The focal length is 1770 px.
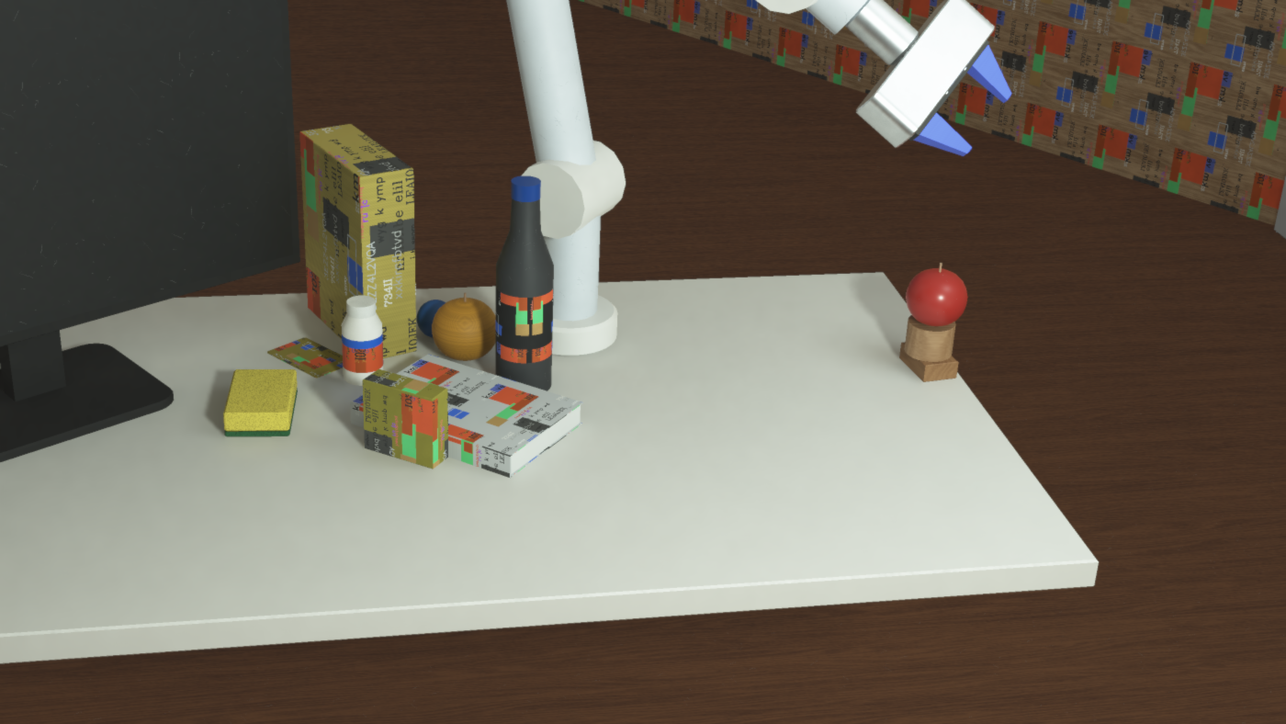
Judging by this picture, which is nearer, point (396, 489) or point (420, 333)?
point (396, 489)

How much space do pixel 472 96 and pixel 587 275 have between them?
3.130 m

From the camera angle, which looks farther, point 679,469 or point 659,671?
point 659,671

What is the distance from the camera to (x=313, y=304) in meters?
2.018

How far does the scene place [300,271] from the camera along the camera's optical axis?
12.610 feet

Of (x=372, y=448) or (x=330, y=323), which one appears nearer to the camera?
(x=372, y=448)

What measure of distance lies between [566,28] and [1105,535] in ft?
5.213

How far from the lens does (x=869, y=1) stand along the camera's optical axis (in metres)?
1.634

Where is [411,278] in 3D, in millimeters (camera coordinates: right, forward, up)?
(-250, 1907, 90)

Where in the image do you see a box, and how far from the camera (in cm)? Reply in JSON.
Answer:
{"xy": [405, 418], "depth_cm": 171.1}

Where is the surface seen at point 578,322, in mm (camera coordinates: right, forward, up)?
(-71, 1950, 43)

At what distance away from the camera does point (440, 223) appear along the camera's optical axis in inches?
162.21

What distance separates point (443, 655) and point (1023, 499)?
3.817 ft

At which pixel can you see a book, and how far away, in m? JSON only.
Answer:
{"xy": [492, 415], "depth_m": 1.772}

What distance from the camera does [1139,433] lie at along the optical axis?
3340 mm

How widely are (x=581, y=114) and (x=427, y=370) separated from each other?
0.316 m

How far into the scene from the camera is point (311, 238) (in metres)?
1.978

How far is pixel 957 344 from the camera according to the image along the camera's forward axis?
365.6cm

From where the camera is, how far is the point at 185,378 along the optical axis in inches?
73.62
